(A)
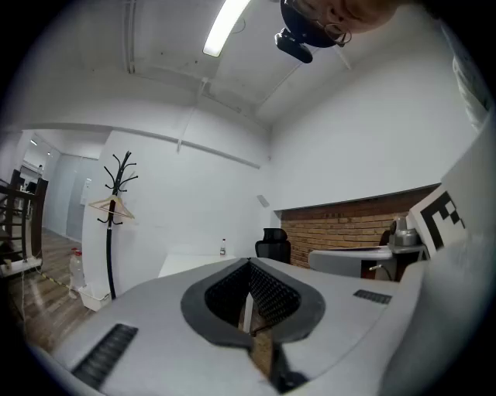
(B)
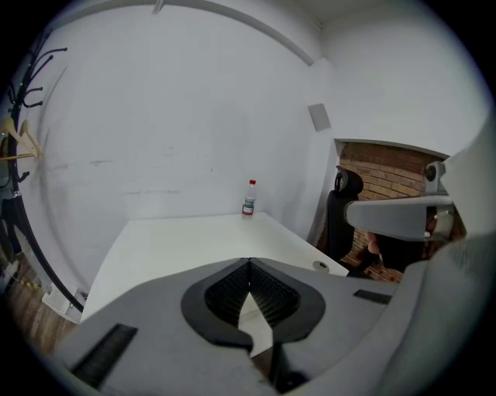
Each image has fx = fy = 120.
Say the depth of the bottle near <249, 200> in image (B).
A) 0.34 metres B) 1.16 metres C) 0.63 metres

C)

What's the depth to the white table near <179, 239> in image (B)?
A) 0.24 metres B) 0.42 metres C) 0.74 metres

B)

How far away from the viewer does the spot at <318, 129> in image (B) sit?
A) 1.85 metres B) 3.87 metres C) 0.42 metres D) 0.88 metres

D)

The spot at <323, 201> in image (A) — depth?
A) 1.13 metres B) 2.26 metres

A)

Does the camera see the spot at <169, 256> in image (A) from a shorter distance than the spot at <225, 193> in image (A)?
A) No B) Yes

B)

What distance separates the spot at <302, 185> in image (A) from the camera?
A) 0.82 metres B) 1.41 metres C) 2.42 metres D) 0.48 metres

B)

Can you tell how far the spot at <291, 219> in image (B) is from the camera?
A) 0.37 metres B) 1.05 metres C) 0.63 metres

B)

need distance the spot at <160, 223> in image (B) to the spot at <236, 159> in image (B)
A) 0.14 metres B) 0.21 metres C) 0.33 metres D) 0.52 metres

D)

